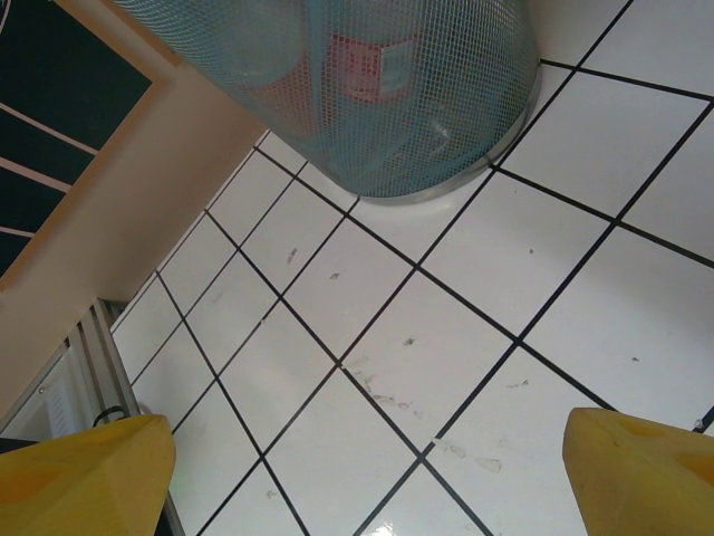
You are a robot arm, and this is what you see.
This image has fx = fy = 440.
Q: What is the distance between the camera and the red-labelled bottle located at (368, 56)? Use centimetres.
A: 25.2
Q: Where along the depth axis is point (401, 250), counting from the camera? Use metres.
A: 0.367
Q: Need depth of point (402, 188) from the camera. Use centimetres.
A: 37.1
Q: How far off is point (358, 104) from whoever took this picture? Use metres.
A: 0.282
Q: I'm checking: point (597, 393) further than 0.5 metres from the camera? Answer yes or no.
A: no
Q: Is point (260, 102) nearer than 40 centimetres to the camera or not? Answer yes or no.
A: yes
